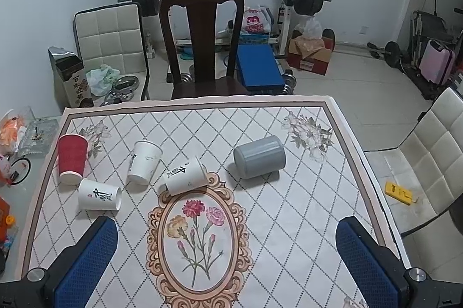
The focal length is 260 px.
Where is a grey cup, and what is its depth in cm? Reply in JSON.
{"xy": [262, 156], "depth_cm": 57.6}
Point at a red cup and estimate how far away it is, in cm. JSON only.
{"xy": [71, 143], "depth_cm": 58.7}
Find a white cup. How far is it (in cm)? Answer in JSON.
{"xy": [95, 195], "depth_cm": 50.8}
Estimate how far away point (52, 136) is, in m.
0.689
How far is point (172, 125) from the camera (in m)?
0.733
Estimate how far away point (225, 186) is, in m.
0.606
